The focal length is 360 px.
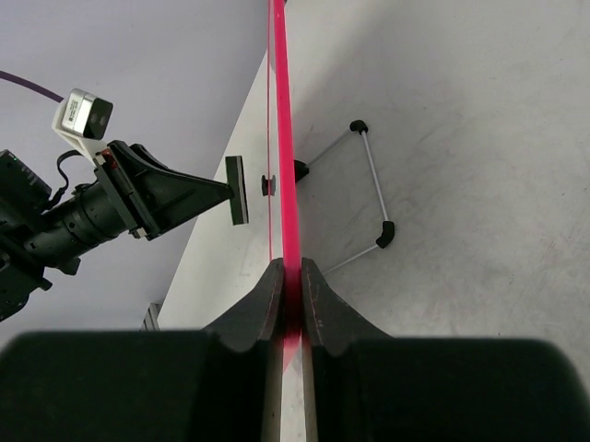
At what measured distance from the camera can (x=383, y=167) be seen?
1.190ft

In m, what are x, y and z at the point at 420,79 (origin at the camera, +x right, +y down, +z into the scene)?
(0.124, -0.145, 0.354)

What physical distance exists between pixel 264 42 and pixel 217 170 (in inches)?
10.96

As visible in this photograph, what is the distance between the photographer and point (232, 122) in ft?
2.47

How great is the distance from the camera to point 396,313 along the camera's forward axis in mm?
306

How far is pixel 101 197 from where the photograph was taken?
0.34 metres

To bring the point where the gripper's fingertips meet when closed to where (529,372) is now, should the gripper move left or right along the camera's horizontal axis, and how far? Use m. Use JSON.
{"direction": "right", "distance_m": 0.022}

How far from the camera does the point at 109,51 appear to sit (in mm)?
607

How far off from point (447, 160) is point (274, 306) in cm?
26.3

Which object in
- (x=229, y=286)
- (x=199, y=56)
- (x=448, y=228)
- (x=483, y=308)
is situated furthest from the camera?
(x=199, y=56)

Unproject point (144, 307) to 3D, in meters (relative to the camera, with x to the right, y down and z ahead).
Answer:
(-0.347, 0.186, 0.818)

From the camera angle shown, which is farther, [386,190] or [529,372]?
[386,190]

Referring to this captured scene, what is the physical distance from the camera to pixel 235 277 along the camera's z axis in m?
0.54

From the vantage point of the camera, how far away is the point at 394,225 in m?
0.33

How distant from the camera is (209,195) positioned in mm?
361

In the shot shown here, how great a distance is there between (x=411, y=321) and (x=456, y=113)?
7.20 inches

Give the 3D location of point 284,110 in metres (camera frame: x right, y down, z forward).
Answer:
(-0.005, -0.051, 0.161)

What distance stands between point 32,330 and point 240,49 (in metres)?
0.70

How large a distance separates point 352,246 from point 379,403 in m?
0.34

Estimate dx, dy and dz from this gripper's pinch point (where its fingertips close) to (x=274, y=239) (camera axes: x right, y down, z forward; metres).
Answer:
(-0.028, 0.001, 0.336)

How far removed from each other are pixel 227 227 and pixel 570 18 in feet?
1.63

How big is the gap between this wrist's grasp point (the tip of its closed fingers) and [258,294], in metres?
0.05

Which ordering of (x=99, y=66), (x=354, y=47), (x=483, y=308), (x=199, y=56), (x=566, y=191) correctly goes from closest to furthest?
(x=566, y=191) → (x=483, y=308) → (x=354, y=47) → (x=99, y=66) → (x=199, y=56)

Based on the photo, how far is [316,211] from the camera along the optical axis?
0.43 metres

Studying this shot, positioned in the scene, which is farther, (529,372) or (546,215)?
(546,215)

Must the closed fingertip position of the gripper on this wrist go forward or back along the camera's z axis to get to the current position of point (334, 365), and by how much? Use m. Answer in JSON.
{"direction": "back", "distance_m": 0.107}
